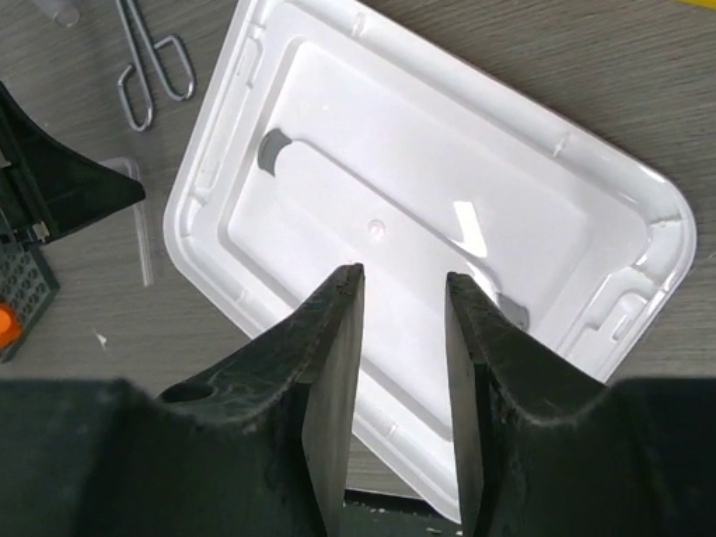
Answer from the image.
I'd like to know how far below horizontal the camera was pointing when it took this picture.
54 degrees.
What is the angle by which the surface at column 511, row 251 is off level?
0 degrees.
